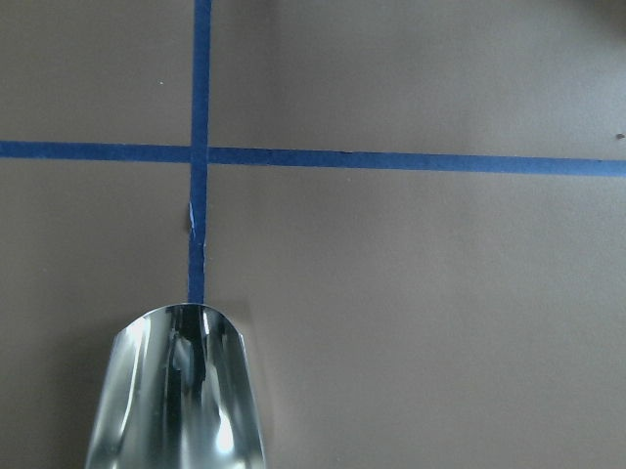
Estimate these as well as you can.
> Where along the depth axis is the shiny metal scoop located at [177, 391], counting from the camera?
255 mm
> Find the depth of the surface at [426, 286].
282 mm
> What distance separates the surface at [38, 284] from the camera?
271 mm
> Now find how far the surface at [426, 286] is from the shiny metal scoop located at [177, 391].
160 mm
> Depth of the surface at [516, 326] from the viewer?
286 mm
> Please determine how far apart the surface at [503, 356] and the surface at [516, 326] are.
20 mm
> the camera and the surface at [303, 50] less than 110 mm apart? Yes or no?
no
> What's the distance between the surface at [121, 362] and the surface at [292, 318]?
100 mm
